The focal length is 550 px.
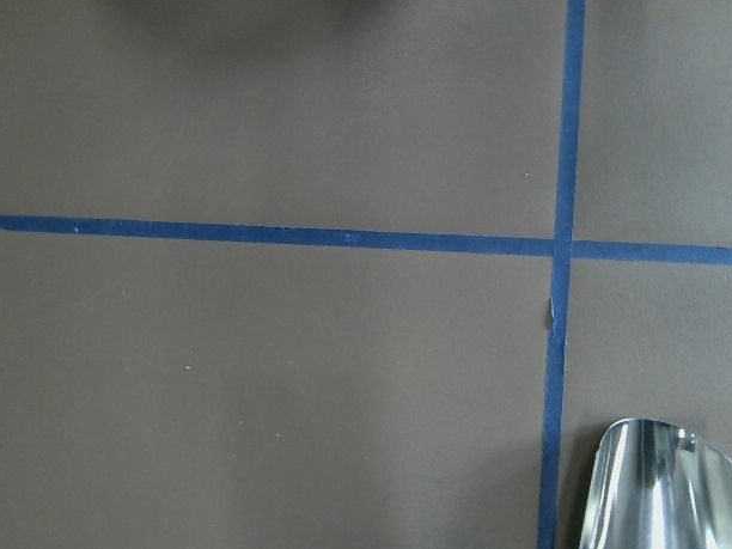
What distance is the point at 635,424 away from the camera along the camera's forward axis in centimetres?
31.3

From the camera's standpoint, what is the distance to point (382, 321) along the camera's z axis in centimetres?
32.4

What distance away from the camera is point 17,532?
33.6cm

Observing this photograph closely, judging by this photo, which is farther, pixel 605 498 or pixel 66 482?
pixel 66 482

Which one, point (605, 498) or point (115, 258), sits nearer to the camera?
point (605, 498)

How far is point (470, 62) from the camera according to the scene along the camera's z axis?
0.32m

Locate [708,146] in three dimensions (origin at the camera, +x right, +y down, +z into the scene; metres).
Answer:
(0.194, -0.073, 0.314)

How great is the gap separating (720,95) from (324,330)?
26.3 cm

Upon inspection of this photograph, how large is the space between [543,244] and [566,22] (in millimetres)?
128

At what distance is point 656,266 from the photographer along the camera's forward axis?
316 mm

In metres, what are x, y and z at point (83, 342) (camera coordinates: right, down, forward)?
(-0.171, 0.041, 0.334)

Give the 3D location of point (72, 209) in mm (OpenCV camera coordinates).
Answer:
(-178, -39, 334)

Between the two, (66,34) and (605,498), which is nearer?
(605,498)

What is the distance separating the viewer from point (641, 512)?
0.30 metres

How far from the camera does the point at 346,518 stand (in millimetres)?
326

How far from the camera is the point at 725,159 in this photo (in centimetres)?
31.4

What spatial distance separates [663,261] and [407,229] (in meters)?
0.15

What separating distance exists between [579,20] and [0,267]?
37.4cm

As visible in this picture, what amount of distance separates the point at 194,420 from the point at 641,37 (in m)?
0.34

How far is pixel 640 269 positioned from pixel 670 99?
0.322 ft

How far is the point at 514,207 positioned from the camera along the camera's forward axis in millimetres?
320
